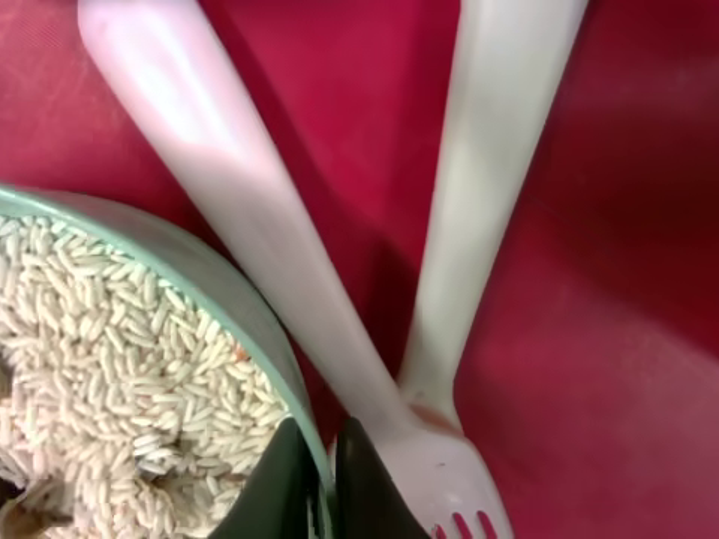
Q: the spot at pixel 345,452 or the spot at pixel 74,379 nearer to camera
A: The spot at pixel 345,452
Q: How far back from the lens is the spot at pixel 180,430?
A: 4.1 in
Q: Please tell me the depth of the spot at pixel 595,458 as seen from the camera.
A: 5.3 in
Q: From where this photo was taken, how far away is the spot at pixel 701,211?
A: 4.4 in
Q: Please determine how far apart the spot at pixel 701,211 and the spot at pixel 180,430 are.
A: 4.9 in
Q: Is the camera more than 2 in away from the spot at pixel 60,174?
A: Yes
